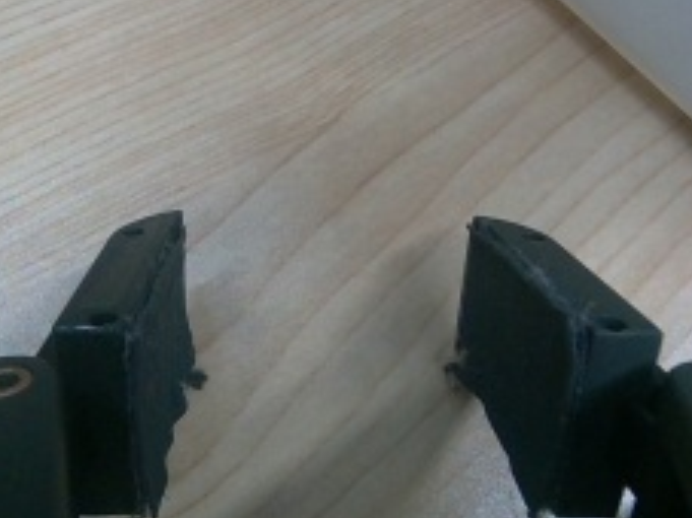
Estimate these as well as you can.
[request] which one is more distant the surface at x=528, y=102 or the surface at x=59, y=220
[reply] surface at x=528, y=102
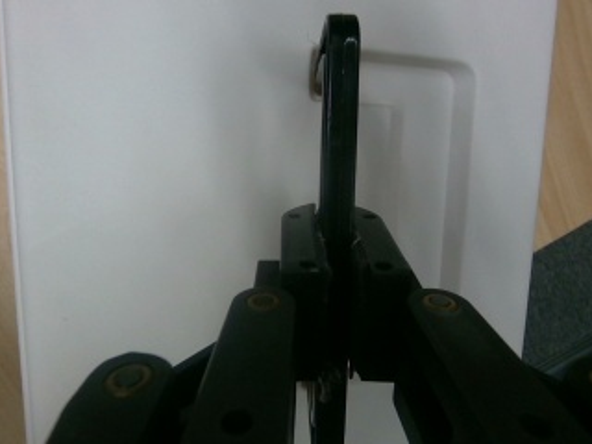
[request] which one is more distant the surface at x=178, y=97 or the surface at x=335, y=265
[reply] surface at x=178, y=97
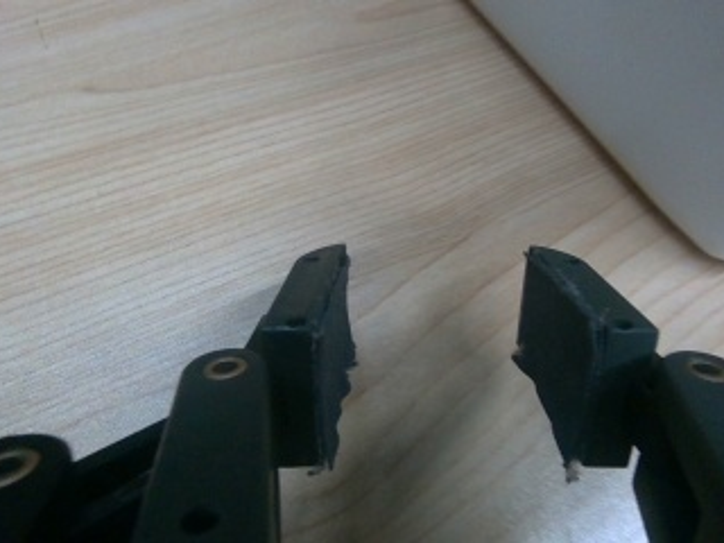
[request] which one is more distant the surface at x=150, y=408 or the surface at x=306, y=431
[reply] surface at x=150, y=408
